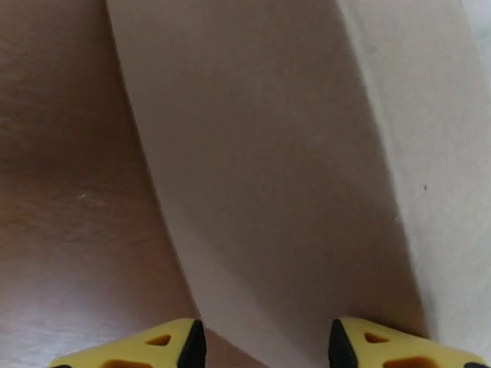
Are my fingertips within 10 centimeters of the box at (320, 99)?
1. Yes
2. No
1

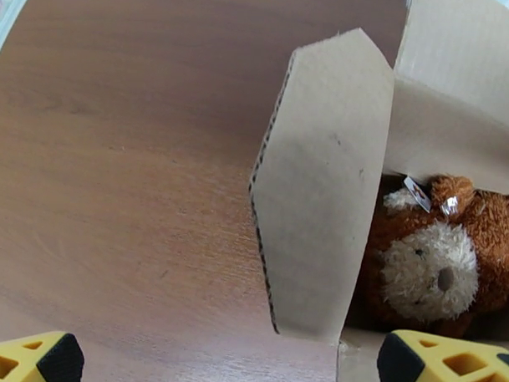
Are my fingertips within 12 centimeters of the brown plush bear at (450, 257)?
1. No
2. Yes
1

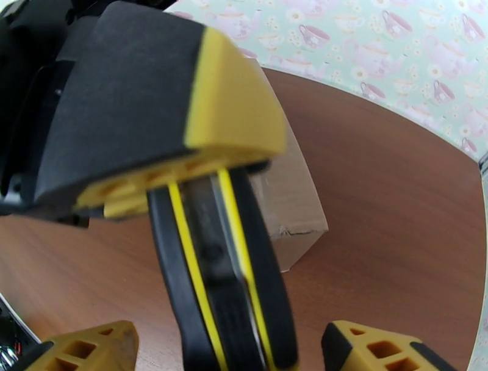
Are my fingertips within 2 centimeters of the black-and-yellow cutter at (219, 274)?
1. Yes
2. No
2

